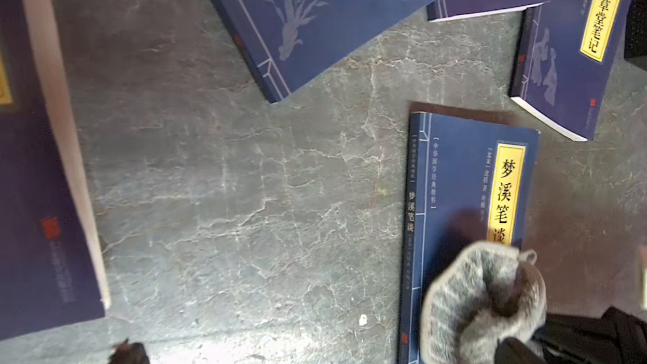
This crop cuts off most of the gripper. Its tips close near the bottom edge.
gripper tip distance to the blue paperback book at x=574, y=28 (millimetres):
403
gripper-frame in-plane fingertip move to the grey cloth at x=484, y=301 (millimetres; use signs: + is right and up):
119, -114
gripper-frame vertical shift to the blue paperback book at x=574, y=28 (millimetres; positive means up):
39
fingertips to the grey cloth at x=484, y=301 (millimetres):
205
